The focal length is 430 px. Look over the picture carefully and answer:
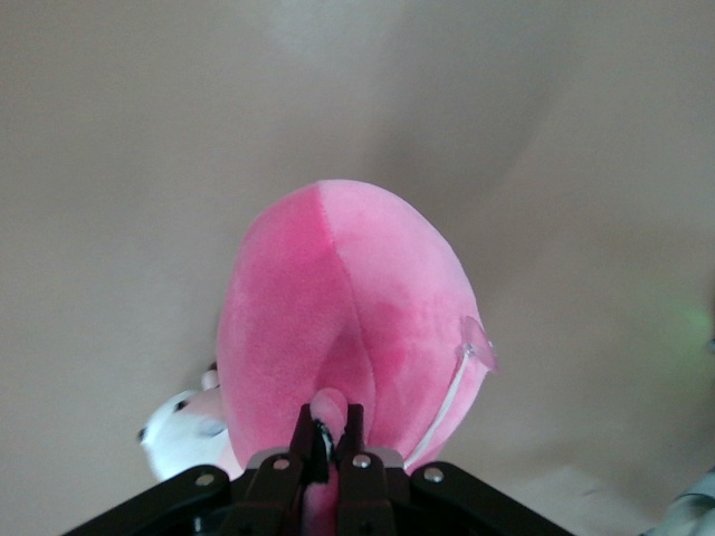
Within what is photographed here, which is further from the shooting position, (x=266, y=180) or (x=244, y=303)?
(x=266, y=180)

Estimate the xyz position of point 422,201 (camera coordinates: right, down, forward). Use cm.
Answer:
(6.8, -7.4, 47.0)

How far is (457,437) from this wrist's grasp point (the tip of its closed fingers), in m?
0.510

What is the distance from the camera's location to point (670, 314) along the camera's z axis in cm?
55.9

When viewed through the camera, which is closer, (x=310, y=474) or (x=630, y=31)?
(x=310, y=474)

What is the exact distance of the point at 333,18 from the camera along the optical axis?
39.2 centimetres

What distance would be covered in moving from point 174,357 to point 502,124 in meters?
0.460

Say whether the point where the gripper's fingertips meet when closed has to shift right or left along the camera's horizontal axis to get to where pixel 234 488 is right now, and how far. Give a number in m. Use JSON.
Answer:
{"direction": "left", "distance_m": 0.022}

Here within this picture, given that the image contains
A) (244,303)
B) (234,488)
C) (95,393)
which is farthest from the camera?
(95,393)

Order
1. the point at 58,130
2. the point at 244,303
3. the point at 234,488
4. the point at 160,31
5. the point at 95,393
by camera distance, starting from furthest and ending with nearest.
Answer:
the point at 95,393 > the point at 58,130 > the point at 160,31 > the point at 244,303 > the point at 234,488

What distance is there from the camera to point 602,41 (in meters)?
0.418

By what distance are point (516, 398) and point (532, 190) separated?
0.962 ft

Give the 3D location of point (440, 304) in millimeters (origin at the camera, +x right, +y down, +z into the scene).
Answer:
(33, 14, 175)

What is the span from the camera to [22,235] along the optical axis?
450 mm

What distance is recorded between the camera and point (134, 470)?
0.593 m

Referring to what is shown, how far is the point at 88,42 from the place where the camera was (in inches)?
15.15

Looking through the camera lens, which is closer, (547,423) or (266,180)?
(266,180)

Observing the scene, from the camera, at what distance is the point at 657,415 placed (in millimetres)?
632

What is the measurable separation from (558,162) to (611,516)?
624 millimetres

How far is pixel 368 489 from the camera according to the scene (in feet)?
0.334

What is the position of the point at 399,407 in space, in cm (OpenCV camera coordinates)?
(1.4, 4.9, 15.3)

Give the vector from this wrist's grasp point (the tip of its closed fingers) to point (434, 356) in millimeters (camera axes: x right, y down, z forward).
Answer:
(39, -27, 0)

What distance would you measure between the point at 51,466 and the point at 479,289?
0.612 meters

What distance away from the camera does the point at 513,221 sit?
0.488m

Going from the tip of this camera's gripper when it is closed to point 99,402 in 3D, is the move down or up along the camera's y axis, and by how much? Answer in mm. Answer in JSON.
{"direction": "down", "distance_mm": 109}

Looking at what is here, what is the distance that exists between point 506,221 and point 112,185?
0.422m

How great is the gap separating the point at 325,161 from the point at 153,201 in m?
0.184
